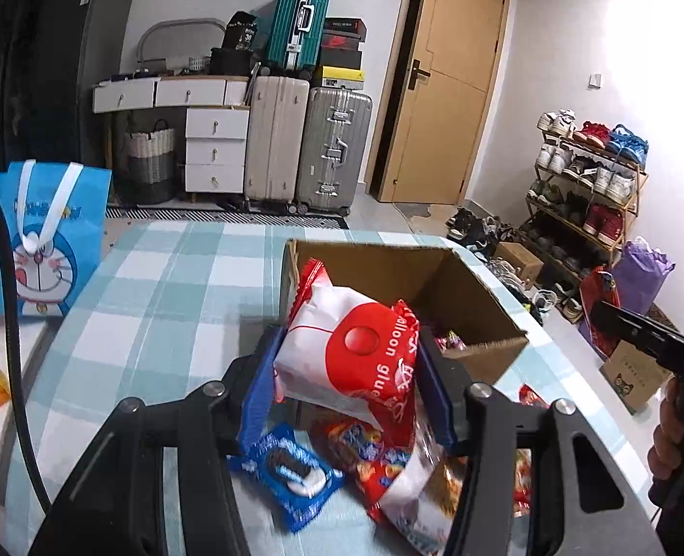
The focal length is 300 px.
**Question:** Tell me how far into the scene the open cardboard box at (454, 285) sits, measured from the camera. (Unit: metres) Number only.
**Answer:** 0.4

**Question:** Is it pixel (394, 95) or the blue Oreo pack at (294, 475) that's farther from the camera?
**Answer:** pixel (394, 95)

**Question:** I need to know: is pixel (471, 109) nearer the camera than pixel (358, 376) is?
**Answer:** No.

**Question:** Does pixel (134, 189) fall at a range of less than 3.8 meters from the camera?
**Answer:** Yes.

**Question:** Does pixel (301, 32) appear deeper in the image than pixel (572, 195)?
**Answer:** No.

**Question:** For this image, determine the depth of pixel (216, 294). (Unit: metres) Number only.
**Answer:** 0.5

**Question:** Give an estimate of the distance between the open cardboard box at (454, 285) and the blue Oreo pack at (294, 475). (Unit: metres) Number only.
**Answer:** 0.3

